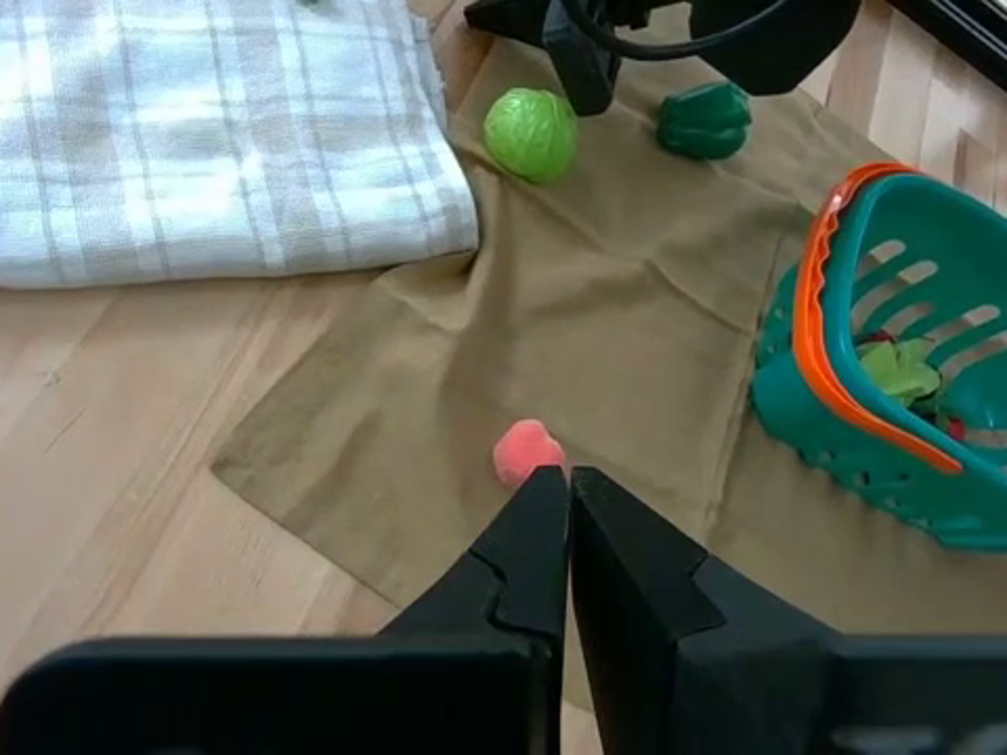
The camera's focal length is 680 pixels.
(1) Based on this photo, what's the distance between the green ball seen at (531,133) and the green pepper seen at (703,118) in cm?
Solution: 12.5
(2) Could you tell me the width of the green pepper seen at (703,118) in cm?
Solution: 5.6
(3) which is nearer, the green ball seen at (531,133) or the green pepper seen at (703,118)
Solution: green ball
